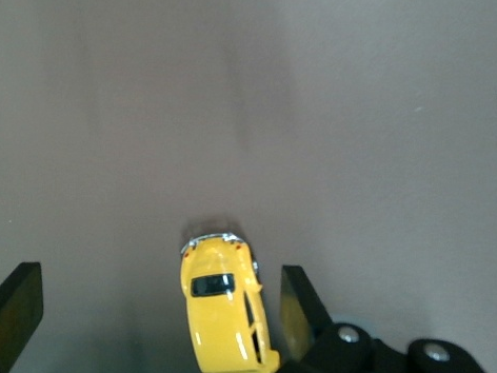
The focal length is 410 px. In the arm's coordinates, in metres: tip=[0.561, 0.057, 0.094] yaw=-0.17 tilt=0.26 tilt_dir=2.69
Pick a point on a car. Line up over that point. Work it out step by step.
Car: at (223, 313)
Where the gripper would land: (212, 213)
Error right in the picture ≈ 0.014 m
Error up in the picture ≈ -0.043 m
Picture right, in the arm's axes = (cos(yaw), sin(yaw)) = (cos(-0.17), sin(-0.17)) = (0.986, -0.169)
Picture up, in the arm's axes = (-sin(yaw), cos(yaw)) = (0.169, 0.986)
Move = error right · picture right + error up · picture up = 0.014 · (0.986, -0.169) + (-0.043) · (0.169, 0.986) = (0.007, -0.045) m
New position = tip + move = (0.561, 0.057) + (0.007, -0.045) = (0.568, 0.012) m
Length of the move = √(0.007² + (-0.045)²) = 0.046 m
Lined up already (within 0.02 m)? 0.046 ≥ 0.02, so no
